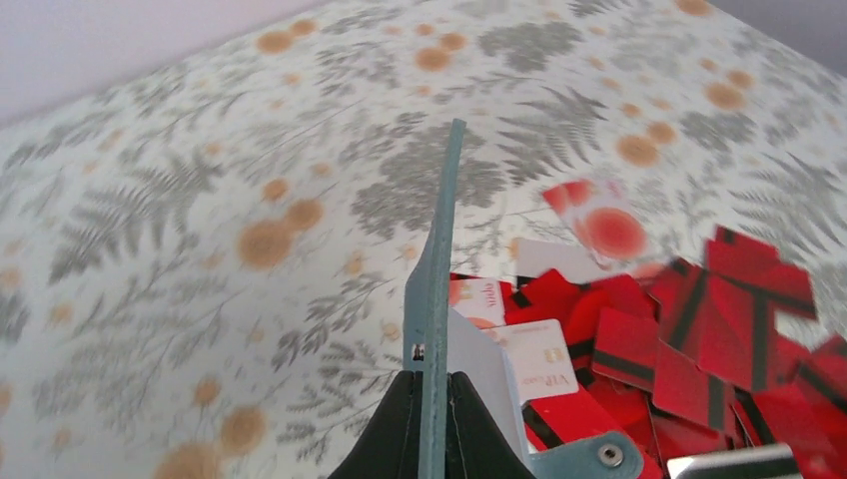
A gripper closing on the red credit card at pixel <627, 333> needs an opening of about 44 millimeters.
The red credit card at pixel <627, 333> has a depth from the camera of 321 millimeters.
